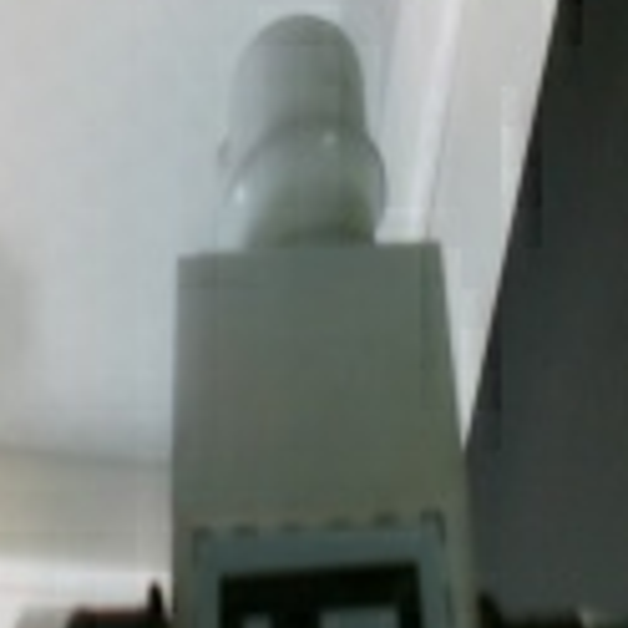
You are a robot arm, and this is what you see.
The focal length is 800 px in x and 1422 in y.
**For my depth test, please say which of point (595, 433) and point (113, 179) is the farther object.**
point (595, 433)

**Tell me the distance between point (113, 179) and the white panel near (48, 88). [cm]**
2.2 centimeters

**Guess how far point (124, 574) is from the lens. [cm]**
22.1 centimeters

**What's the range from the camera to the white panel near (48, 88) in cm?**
20.2 centimeters

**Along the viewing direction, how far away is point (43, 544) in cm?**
21.8 centimeters

